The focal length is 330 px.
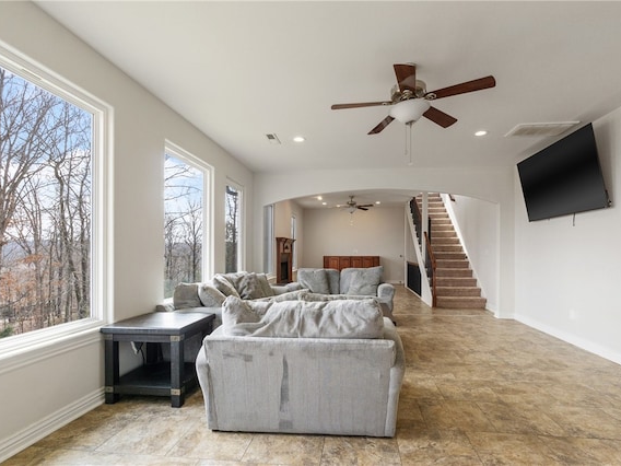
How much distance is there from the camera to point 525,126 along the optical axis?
3.83m

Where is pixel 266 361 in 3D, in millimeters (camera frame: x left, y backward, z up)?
(270, -2037, -793)

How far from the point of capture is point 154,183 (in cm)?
331

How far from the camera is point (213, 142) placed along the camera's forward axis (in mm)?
4688

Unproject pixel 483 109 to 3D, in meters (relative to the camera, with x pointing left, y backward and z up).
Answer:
(-1.87, -3.45, 1.32)

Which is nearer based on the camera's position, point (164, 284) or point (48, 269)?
point (48, 269)

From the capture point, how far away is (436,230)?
8.80 meters

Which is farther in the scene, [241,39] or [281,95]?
[281,95]

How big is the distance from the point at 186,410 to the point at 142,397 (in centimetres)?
49

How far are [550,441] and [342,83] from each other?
10.1ft

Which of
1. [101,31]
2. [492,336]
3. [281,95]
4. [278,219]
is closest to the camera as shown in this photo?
[101,31]

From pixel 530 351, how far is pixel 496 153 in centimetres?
292

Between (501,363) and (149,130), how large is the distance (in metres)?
4.38

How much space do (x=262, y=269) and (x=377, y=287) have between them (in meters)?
2.35

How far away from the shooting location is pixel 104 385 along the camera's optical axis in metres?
2.65

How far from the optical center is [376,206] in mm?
11170

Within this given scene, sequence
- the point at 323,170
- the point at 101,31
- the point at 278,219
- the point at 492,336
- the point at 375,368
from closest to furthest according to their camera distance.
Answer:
1. the point at 375,368
2. the point at 101,31
3. the point at 492,336
4. the point at 323,170
5. the point at 278,219

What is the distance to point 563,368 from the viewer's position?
3361mm

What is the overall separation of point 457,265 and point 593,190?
13.3 feet

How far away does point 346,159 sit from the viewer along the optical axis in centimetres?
544

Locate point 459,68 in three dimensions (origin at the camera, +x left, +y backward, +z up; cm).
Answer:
(-122, -262, 134)

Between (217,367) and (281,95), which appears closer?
(217,367)

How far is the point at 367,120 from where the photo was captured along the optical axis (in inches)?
149
